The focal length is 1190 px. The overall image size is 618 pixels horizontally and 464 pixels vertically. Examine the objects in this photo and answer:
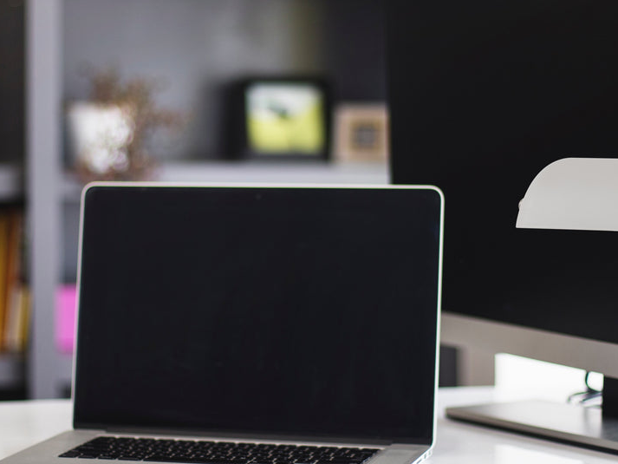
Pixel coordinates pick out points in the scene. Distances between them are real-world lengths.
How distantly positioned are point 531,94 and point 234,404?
0.47m

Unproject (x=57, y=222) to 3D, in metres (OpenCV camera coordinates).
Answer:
(-0.50, -0.02, 2.36)

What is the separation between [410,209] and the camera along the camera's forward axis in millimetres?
1223

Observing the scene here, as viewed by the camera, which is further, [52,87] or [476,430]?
[52,87]

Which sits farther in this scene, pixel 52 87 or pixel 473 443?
pixel 52 87

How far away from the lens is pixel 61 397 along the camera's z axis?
7.85 feet

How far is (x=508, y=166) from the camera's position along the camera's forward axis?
134cm

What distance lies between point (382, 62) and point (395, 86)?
51.4 inches

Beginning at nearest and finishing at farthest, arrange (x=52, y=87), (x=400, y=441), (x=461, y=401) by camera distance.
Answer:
1. (x=400, y=441)
2. (x=461, y=401)
3. (x=52, y=87)

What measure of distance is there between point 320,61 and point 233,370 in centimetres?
160

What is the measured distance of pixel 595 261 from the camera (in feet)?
4.12

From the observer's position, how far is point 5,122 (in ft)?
8.62

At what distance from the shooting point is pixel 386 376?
1195mm

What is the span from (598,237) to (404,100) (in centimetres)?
33

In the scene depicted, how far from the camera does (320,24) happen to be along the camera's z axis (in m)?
2.74

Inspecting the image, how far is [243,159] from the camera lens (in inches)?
102

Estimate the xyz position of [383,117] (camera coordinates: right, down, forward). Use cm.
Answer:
(16, -25, 260)

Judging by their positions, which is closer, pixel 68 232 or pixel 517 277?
pixel 517 277

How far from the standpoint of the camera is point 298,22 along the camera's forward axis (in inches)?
107

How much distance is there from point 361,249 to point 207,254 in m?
0.17

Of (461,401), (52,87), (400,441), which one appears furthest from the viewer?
(52,87)

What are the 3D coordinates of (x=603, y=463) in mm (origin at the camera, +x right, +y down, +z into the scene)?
(288, 227, 1175)

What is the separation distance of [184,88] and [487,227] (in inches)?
56.6
